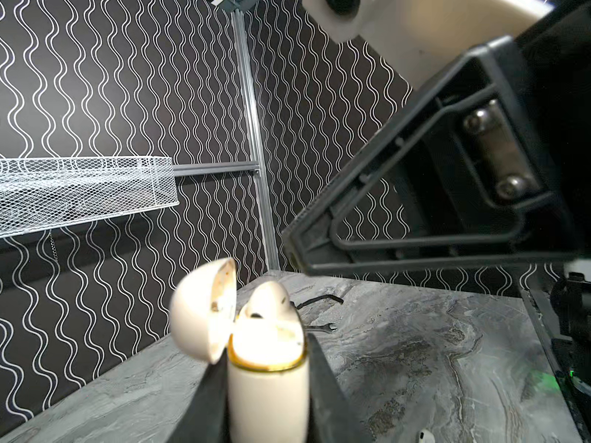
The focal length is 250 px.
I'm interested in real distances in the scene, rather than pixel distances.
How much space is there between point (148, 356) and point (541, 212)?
2.241 ft

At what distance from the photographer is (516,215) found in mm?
79

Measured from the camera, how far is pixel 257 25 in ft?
2.940

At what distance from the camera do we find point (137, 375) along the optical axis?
1.602 feet

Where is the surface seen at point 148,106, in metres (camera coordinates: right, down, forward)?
(-0.414, -0.301, 0.645)

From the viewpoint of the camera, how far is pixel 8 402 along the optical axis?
0.411 meters

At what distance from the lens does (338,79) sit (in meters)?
0.767

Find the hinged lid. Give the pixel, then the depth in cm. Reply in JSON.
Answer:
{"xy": [201, 311], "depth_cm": 6.2}

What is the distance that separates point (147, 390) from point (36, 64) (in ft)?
2.124

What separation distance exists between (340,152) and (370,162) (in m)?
0.765

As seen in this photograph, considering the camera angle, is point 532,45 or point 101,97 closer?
point 532,45

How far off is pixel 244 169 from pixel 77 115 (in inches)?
20.32

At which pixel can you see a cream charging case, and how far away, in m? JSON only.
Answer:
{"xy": [268, 403], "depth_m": 0.058}

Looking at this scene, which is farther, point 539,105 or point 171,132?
point 171,132

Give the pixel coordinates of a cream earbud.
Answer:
(268, 299)

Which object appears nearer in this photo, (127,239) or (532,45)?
(532,45)

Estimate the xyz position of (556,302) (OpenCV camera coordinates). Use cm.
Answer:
(34.0, 10.0, 36.8)

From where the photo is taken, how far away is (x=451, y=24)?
0.303 feet

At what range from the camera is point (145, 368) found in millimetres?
510

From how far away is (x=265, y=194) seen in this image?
40.13 inches
